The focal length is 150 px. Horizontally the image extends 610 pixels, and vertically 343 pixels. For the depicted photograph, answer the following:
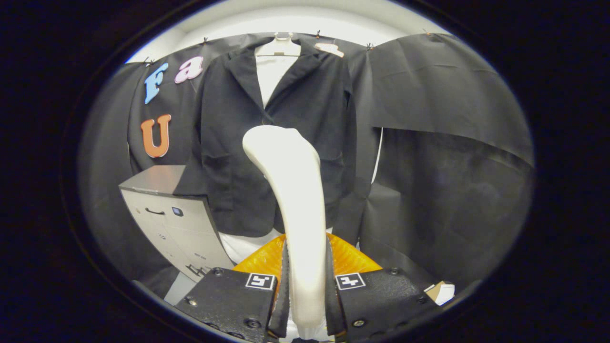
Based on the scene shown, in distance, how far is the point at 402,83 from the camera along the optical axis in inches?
20.80

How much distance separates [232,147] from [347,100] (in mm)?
326

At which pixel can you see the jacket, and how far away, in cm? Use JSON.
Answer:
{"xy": [228, 142], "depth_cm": 30.8}

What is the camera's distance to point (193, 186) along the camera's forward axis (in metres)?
0.33

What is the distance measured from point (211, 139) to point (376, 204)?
96.6 centimetres

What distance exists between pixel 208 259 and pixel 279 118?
66.3 cm

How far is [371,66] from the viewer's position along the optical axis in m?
0.72

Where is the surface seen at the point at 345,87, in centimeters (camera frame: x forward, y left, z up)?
(35.0, -9.9, 27.2)

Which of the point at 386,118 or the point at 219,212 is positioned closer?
the point at 219,212

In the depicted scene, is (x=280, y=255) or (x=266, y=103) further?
(x=266, y=103)

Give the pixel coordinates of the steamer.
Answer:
(293,190)

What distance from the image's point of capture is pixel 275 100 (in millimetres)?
313

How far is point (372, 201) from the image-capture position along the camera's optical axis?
3.082 feet

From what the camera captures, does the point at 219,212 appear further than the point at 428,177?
No

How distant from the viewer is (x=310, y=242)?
0.11m

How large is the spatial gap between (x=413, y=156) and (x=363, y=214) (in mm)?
564

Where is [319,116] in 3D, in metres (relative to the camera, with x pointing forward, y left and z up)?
(0.347, -0.024, 0.158)

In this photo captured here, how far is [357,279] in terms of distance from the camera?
61mm

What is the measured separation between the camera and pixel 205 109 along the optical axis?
277mm
